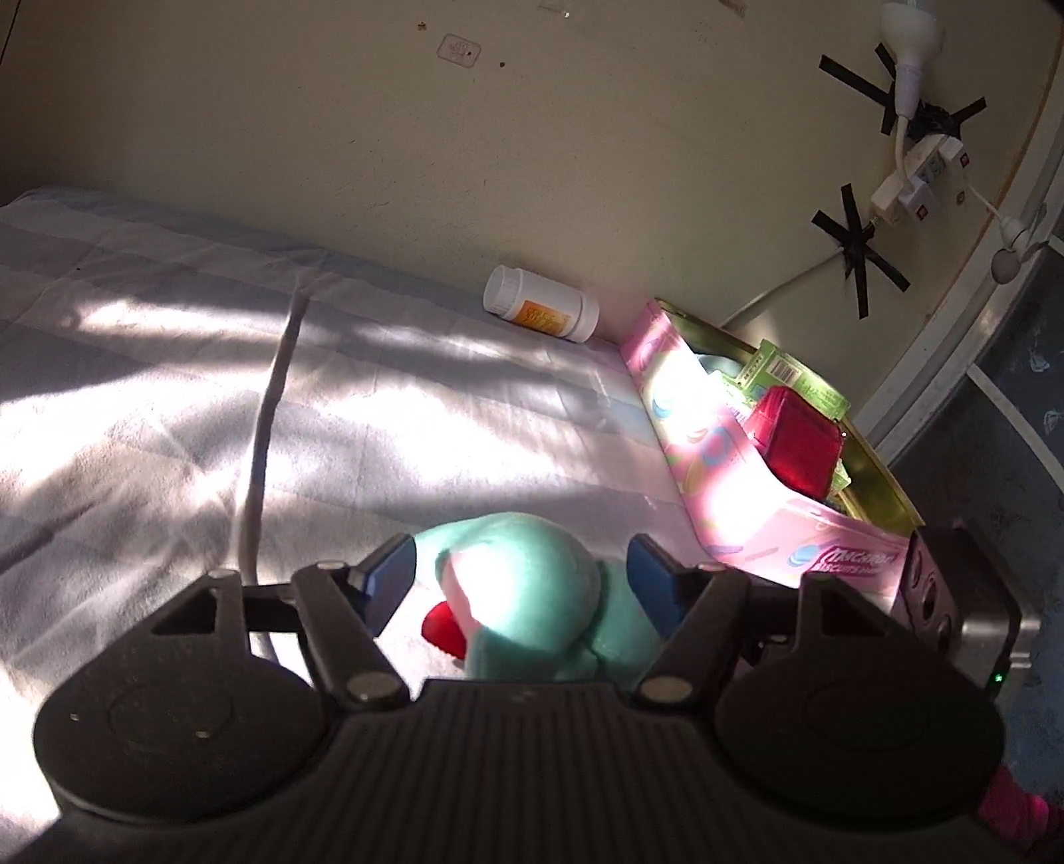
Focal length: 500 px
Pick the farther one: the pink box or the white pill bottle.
white pill bottle

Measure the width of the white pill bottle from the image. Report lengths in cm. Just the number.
4.9

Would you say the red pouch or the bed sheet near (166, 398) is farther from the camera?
red pouch

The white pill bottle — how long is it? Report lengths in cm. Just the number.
11.1

